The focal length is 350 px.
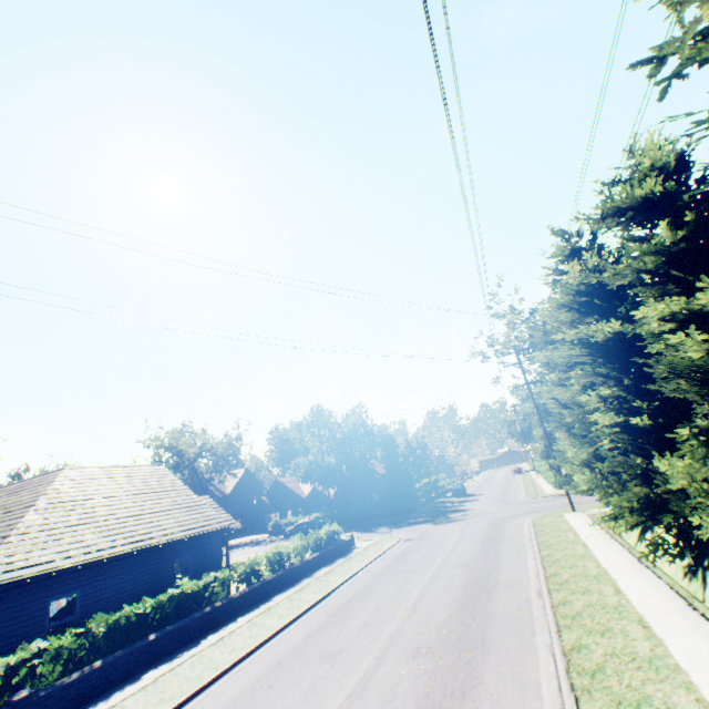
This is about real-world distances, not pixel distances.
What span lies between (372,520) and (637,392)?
118ft

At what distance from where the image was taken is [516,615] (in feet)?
33.2

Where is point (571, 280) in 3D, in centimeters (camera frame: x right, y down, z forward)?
(768, -261, 1258)

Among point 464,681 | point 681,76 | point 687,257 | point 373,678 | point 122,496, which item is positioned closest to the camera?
point 681,76

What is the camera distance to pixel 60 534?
547 inches

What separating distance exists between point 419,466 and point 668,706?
157 feet

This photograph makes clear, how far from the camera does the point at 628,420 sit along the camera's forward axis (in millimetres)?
10594

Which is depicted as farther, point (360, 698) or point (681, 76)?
point (360, 698)

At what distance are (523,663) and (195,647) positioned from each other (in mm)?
10780

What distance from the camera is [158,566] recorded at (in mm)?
15867

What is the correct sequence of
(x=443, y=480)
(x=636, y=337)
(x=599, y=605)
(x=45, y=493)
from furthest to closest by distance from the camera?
(x=443, y=480), (x=45, y=493), (x=636, y=337), (x=599, y=605)

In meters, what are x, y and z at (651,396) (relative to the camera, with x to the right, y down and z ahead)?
(8.97, 1.25, 10.69)

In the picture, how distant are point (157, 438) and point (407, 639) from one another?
170 feet

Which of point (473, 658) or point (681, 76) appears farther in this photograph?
point (473, 658)

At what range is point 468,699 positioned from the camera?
22.7 feet

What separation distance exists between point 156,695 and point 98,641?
3.36 m

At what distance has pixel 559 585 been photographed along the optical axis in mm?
11352

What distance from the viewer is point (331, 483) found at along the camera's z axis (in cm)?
4391

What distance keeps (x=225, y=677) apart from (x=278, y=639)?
2255 millimetres

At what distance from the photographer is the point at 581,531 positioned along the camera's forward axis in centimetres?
1764

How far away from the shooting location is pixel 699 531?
411 inches

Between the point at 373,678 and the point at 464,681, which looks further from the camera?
the point at 373,678

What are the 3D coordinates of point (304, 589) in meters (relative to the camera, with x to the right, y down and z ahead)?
(-2.40, 11.23, 16.91)
